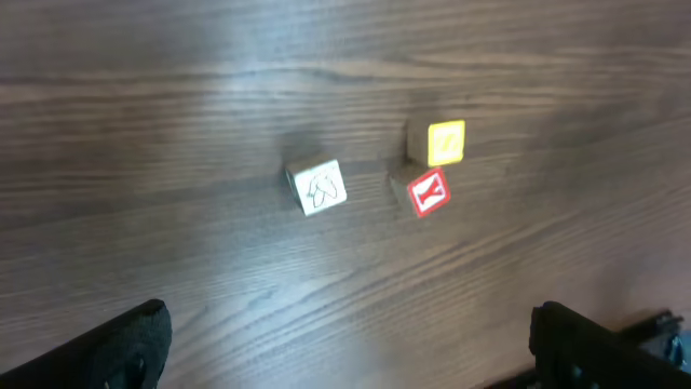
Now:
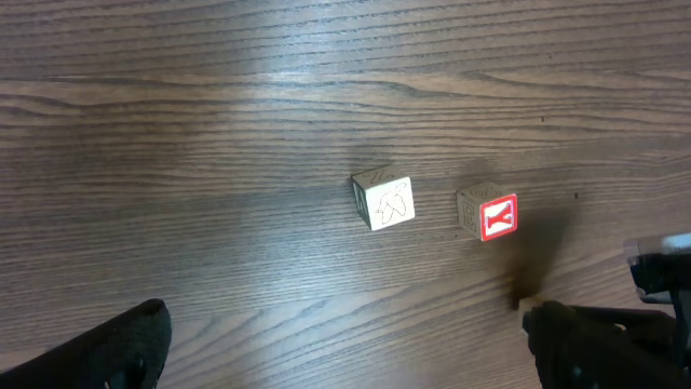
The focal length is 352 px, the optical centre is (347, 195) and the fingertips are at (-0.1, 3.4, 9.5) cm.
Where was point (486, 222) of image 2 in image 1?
[418, 199]
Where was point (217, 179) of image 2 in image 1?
[147, 177]
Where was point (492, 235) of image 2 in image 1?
[427, 210]
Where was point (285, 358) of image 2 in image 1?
[237, 352]
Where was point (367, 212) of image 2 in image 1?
[299, 197]
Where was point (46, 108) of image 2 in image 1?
out of view
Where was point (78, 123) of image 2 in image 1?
out of view
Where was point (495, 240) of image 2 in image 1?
[431, 216]
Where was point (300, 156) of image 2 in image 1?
[228, 147]
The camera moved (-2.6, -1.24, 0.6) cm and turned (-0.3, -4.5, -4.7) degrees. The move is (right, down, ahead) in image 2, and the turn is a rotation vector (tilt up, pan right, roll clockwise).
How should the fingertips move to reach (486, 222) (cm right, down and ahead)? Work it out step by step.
Match in image 1: (418, 199)
Lens distortion: small
Corrected for the turn = (418, 199) rotated by (0.3, 4.5, 4.7) degrees = (447, 204)
Disparity in x = 447 - 486 = -39 px
Pixels from centre = 447 - 347 = 100 px
Depth = (focal length * move right - pixels from centre * move ahead) / disparity = (352 * (-2.6) - 100 * 0.6) / (-39) = (-915.2 - 60) / (-39) = -975.2 / (-39) = 25.0 cm
Right of the camera = (x - centre x) * depth / focal length = (486 - 347) * 25.0 / 352 = 9.9 cm
Down from the camera = (y - centre y) * depth / focal length = (222 - 195) * 25.0 / 352 = 1.9 cm
Offset = (right, down, depth) - fingertips = (9.9, 1.9, 25.0) - (-0.1, 3.4, 9.5) = (10.0, -1.5, 15.5) cm
If I closed now, would that point be between the fingertips? no
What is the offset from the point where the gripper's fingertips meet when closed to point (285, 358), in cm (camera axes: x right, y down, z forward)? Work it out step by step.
Match in image 1: (237, 352)
Lens distortion: small
Corrected for the turn = (237, 352) rotated by (0.3, 4.5, 4.7) degrees = (255, 338)
Disparity in x = 255 - 285 = -30 px
Pixels from centre = 255 - 347 = -92 px
Depth = (focal length * move right - pixels from centre * move ahead) / disparity = (352 * (-2.6) - (-92) * 0.6) / (-30) = (-915.2 - (-55.2)) / (-30) = -860 / (-30) = 28.7 cm
Right of the camera = (x - centre x) * depth / focal length = (285 - 347) * 28.7 / 352 = -5.1 cm
Down from the camera = (y - centre y) * depth / focal length = (358 - 195) * 28.7 / 352 = 13.3 cm
Offset = (right, down, depth) - fingertips = (-5.1, 13.3, 28.7) - (-0.1, 3.4, 9.5) = (-5.0, 9.9, 19.2) cm
If I closed now, would that point be between the fingertips? no
